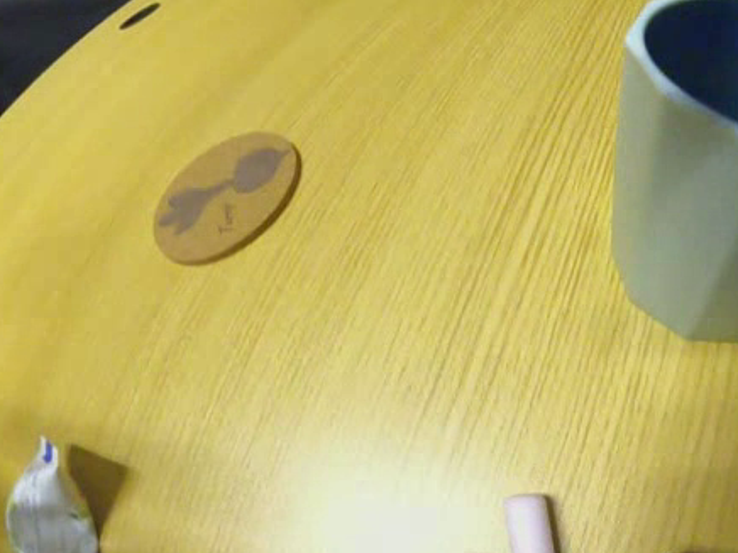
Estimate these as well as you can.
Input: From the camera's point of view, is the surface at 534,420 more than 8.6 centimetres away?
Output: Yes
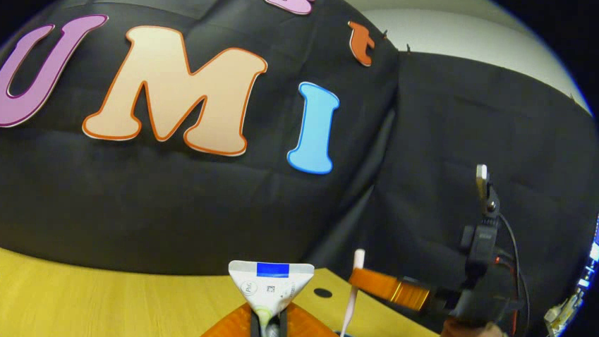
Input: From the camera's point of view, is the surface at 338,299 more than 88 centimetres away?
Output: No
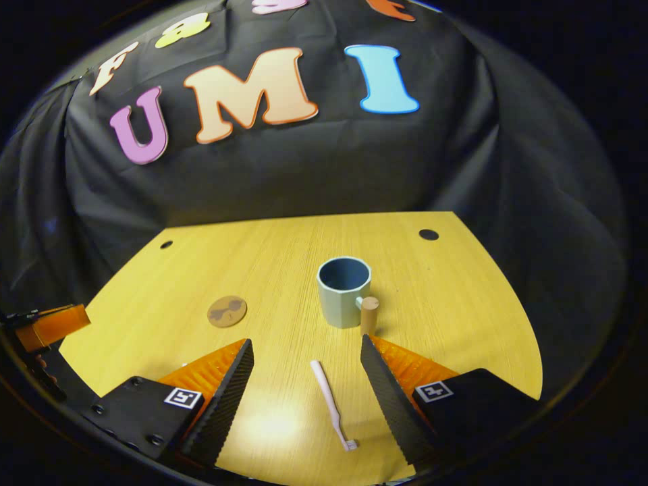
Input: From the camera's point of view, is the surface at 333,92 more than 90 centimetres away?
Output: No
